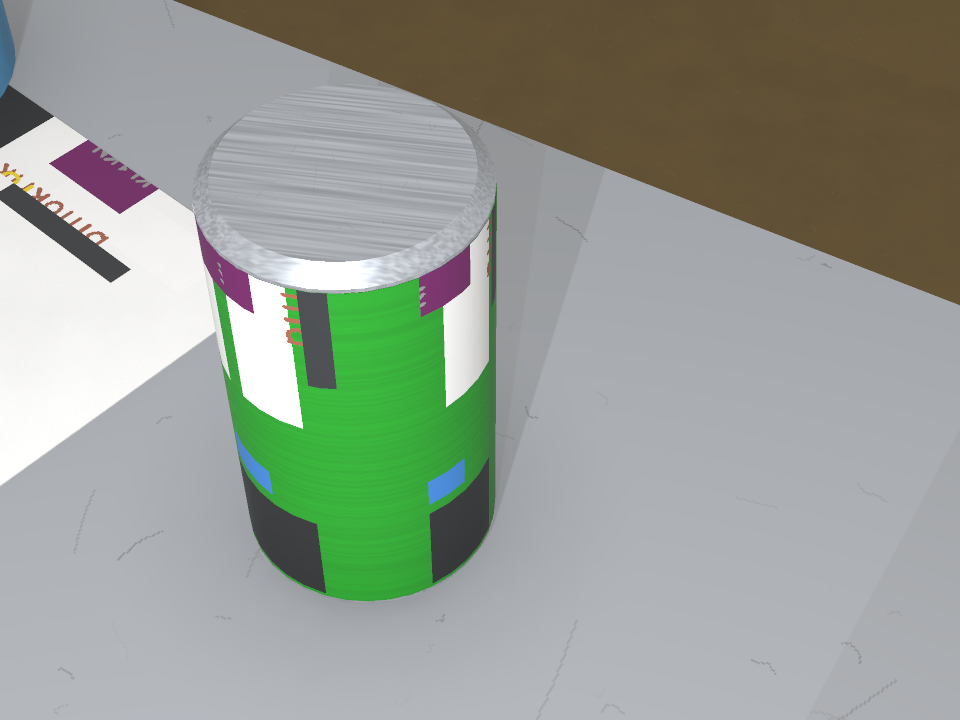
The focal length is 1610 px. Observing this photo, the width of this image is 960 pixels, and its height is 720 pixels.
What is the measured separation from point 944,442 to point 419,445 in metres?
0.166

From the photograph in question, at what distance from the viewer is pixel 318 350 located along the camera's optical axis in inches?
13.42

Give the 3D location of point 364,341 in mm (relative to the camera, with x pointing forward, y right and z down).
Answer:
(339, -24, -4)

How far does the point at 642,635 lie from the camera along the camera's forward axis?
409 millimetres

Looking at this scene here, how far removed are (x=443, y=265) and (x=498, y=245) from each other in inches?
6.85

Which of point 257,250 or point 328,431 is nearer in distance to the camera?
point 257,250

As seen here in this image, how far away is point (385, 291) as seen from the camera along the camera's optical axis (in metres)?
0.329

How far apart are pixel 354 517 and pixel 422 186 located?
0.088 metres

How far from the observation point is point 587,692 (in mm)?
398

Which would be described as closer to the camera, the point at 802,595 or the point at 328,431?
the point at 328,431

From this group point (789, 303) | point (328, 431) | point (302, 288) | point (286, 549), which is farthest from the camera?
point (789, 303)

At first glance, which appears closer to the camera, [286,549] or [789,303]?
[286,549]

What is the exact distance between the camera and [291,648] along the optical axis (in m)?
0.407

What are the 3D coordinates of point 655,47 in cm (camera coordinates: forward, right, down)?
(175.1, 19.1, -34.1)

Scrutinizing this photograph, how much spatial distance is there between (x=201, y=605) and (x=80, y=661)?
3.3cm

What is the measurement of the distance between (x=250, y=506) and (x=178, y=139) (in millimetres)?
175

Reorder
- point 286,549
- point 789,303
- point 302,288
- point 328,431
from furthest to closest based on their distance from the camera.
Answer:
1. point 789,303
2. point 286,549
3. point 328,431
4. point 302,288

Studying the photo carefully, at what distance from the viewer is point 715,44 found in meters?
1.754

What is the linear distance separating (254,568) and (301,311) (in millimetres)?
114

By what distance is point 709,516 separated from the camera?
43.4 cm

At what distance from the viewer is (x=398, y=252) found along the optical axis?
0.329 meters

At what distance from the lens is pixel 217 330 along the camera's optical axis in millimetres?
365

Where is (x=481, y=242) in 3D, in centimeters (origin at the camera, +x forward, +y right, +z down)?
(34.3, 0.0, -2.5)
